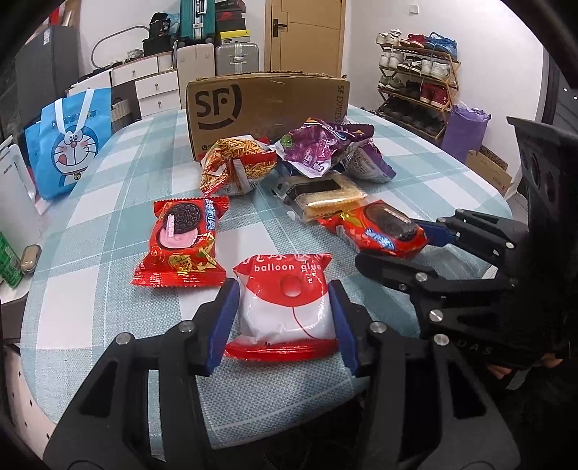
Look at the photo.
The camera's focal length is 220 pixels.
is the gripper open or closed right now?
the gripper is open.
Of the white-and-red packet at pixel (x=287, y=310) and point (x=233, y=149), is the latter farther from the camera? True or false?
True
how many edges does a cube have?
12 edges
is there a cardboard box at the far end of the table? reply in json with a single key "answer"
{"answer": "yes"}
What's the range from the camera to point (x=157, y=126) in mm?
That's 494 millimeters.
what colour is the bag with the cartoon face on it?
it's blue.
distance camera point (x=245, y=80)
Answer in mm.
The depth is 235 millimeters.
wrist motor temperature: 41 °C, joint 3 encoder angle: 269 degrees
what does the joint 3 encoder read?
269 degrees
